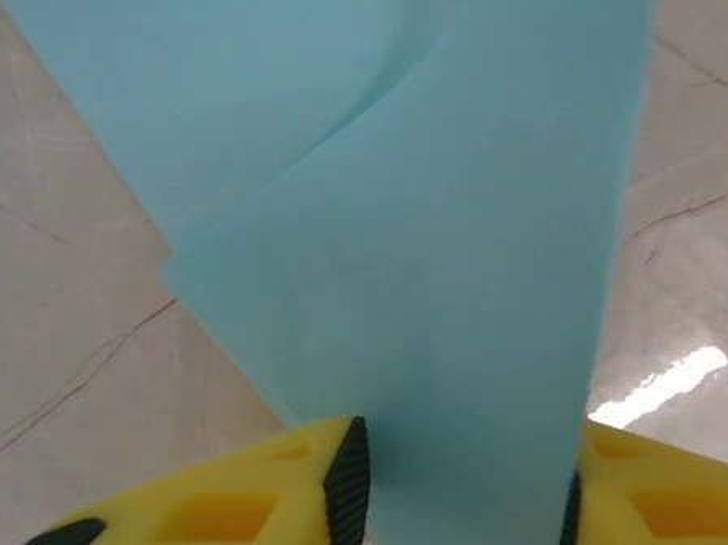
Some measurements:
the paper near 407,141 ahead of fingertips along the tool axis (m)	0.022
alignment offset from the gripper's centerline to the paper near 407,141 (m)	0.006 left, 0.039 up
